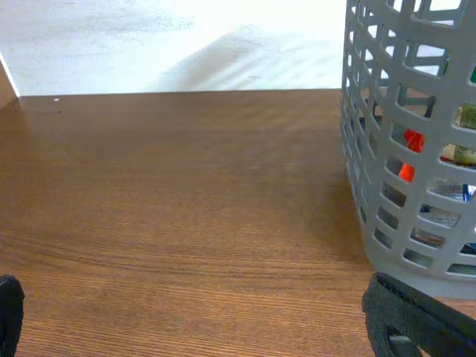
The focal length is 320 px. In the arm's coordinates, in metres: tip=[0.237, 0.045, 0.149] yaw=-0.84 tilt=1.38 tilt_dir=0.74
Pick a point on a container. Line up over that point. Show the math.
Container: at (413, 270)
Spot straight below the gripper: below the picture
Offset right in the picture ≈ 0.150 m
Offset up in the picture ≈ 0.099 m
Picture right, in the arm's axes = (cos(yaw), sin(yaw)) = (cos(-0.84), sin(-0.84)) = (0.667, -0.745)
Picture up, in the arm's axes = (-sin(yaw), cos(yaw)) = (0.745, 0.667)
Move = offset right * picture right + offset up * picture up = 0.150 * (0.667, -0.745) + 0.099 * (0.745, 0.667) = (0.174, -0.046) m
Goal = tip + move = (0.237, 0.045) + (0.174, -0.046) = (0.411, -0.001) m
Distance to move = sqrt(0.174^2 + (-0.046)^2) = 0.180 m
Already lined up (within 0.02 m)? 0.180 >= 0.02, so no
